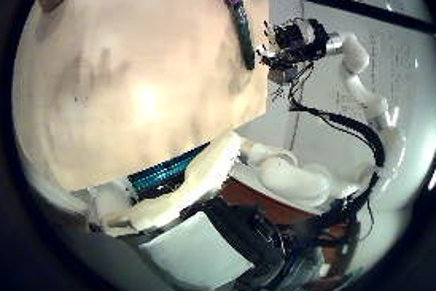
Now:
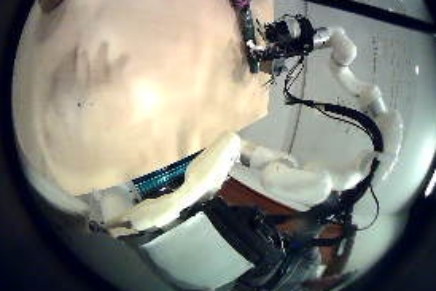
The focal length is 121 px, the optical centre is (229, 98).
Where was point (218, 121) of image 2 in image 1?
[215, 119]
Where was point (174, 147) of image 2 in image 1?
[172, 145]
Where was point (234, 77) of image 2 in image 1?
[231, 74]
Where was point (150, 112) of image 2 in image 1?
[146, 108]
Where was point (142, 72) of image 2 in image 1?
[138, 69]
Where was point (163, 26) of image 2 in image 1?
[158, 25]
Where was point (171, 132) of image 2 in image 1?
[167, 129]
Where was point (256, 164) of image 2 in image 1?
[255, 161]
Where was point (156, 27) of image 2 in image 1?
[152, 26]
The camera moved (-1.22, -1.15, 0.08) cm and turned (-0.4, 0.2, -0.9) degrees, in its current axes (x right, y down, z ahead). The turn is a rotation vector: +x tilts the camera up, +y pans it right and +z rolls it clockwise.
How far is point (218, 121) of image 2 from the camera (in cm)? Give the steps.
Same point in image 1: (215, 119)
Lens distortion: small
Without the rotation = (215, 119) rotated by (0.4, -0.2, 0.9) degrees = (214, 118)
Disparity in x = 214 - 218 = -4 px, too small to triangulate
Depth ≈ 40.9 cm
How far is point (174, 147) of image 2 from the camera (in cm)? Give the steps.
Same point in image 1: (172, 145)
Lens distortion: too large to triangulate
Depth ≈ 28.5 cm
